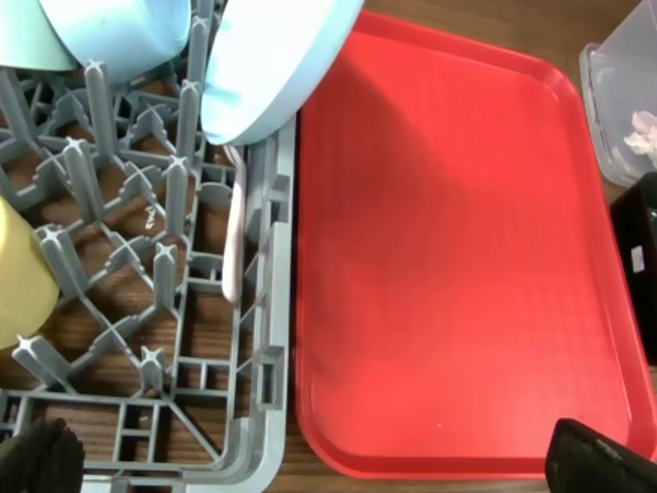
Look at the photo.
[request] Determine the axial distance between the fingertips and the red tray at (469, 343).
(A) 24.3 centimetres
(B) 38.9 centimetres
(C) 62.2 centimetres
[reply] (A) 24.3 centimetres
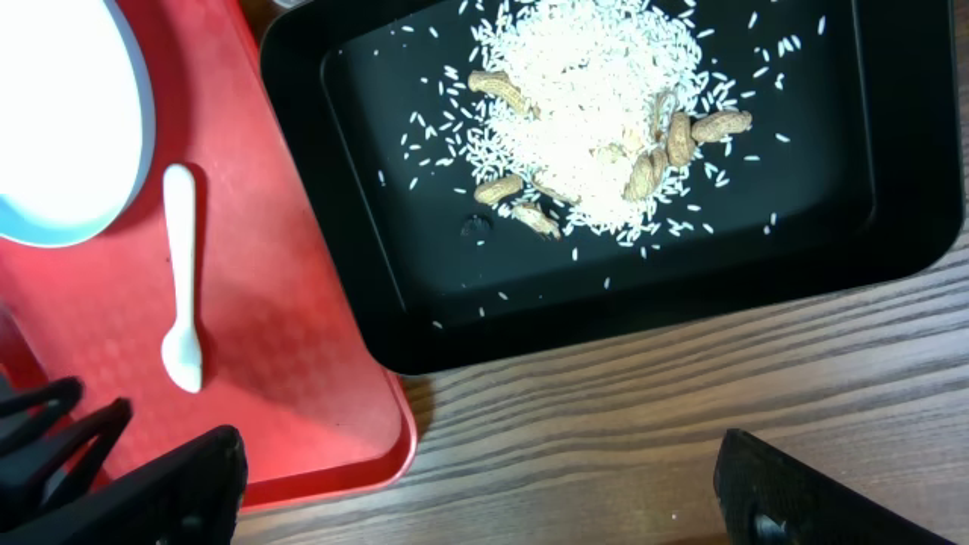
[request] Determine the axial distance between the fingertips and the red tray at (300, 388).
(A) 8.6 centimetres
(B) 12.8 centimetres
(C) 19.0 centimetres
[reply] (C) 19.0 centimetres
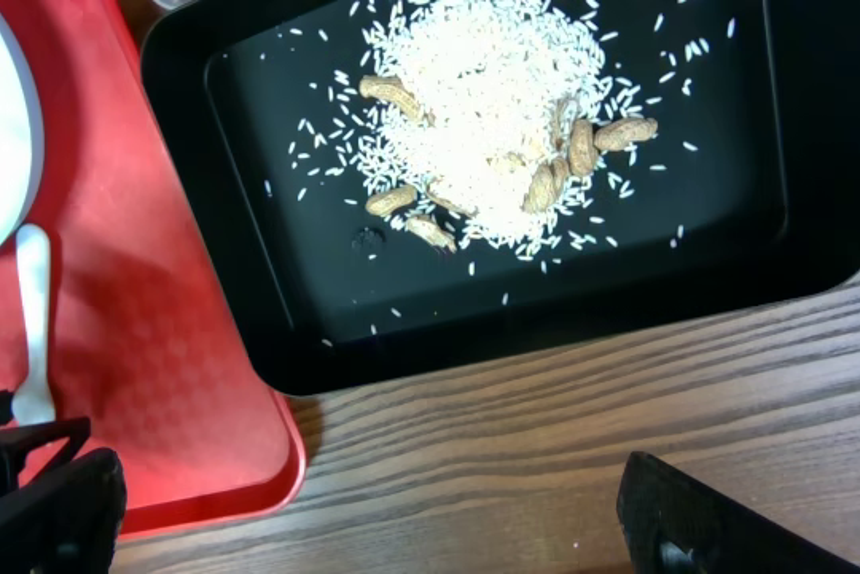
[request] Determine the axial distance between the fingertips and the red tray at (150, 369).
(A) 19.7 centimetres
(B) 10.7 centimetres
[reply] (A) 19.7 centimetres
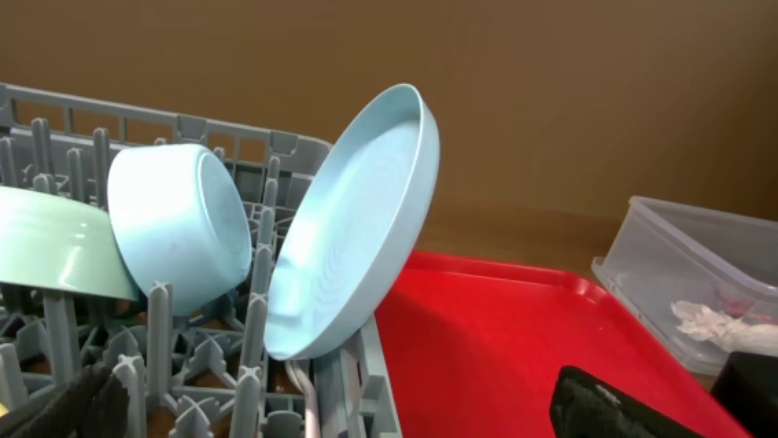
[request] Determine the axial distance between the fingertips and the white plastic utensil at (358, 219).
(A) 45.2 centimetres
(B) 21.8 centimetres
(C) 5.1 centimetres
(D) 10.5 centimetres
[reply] (B) 21.8 centimetres
